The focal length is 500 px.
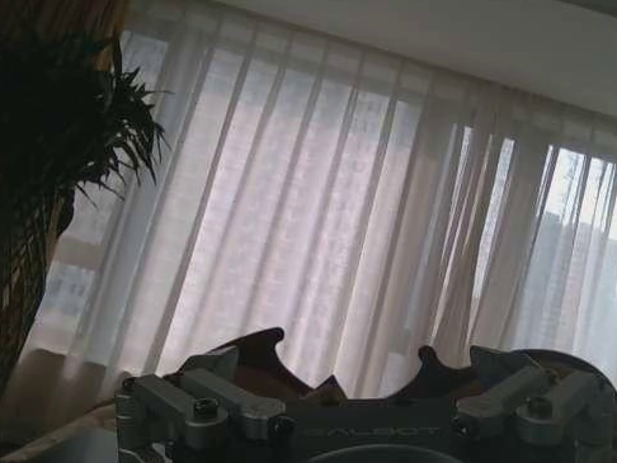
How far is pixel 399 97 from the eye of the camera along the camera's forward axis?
2.531 metres

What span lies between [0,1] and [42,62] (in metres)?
1.116

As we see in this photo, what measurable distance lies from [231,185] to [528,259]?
4.985 ft

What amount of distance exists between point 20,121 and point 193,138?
0.927 meters

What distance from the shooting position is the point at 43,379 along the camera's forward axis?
2.309 m

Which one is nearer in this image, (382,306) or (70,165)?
(70,165)

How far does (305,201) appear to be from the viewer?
244.5cm

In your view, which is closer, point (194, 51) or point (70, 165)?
point (70, 165)

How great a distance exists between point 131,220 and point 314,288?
3.052ft

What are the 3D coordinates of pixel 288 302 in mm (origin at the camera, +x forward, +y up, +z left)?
(2375, -338, 90)

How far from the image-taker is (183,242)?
2402 millimetres

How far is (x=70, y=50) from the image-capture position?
1.643 m

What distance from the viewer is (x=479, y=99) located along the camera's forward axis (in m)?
2.540

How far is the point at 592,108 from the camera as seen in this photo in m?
2.339

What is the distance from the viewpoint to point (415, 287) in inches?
94.44

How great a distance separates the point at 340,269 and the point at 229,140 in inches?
32.95

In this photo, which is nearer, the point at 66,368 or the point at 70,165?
the point at 70,165

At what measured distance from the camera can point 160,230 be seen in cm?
241.0

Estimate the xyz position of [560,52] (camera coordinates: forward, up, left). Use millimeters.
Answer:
(1962, 717, -1010)

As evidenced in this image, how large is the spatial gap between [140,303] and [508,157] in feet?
6.410

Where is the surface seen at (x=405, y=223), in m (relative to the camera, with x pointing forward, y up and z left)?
(2.441, 0.037, -0.479)
